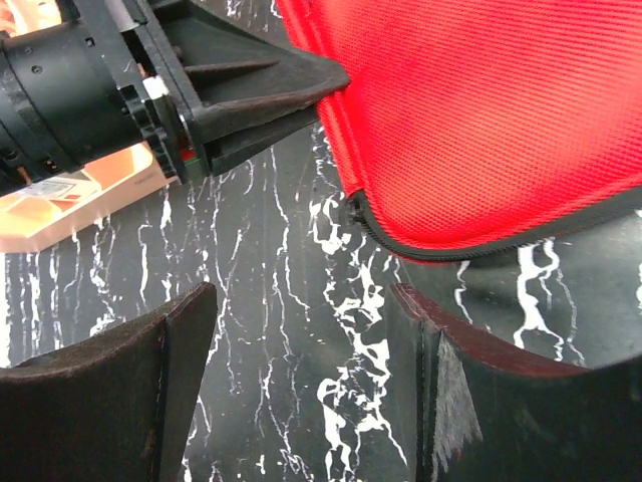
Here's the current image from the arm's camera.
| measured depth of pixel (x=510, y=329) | 22.7 centimetres. |
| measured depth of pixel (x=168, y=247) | 38.7 centimetres. |
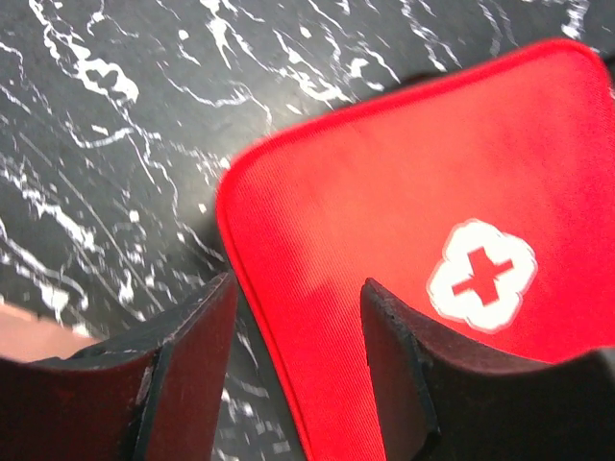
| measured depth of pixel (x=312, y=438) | 19.9 centimetres. |
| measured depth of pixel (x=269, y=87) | 28.5 centimetres. |
